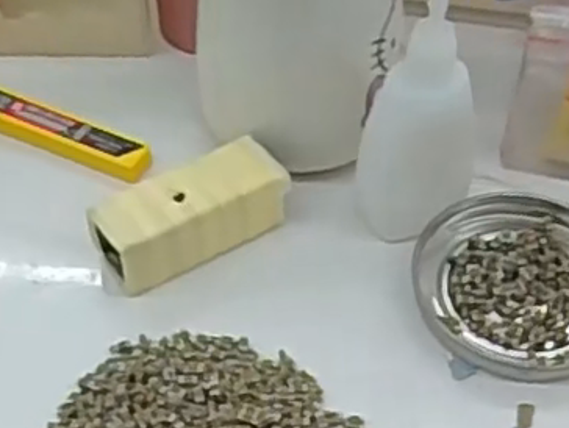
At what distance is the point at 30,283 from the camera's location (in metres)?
0.336

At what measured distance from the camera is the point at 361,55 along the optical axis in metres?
0.335

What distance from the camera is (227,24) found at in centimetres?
34.2

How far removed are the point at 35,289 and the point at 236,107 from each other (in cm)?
9.9

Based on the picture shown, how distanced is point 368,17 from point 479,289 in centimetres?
10.2

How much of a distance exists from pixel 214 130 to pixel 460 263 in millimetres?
107

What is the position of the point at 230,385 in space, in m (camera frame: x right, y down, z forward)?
(-0.017, 0.055, 0.300)

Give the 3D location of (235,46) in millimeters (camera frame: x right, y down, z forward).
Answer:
(-17, -59, 346)

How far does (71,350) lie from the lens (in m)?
0.316

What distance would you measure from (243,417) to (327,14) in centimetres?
13.7

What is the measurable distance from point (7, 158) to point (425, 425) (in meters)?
0.200

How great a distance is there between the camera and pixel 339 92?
13.42 inches

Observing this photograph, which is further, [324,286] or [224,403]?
[324,286]

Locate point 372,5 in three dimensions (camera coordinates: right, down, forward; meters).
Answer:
(0.030, -0.070, 0.326)

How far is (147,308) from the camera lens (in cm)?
32.8

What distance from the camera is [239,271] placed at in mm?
339

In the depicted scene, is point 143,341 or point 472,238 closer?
point 143,341

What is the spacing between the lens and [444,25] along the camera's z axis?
0.303 metres

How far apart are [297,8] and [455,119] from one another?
6.5 cm

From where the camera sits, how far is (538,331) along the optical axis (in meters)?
0.317
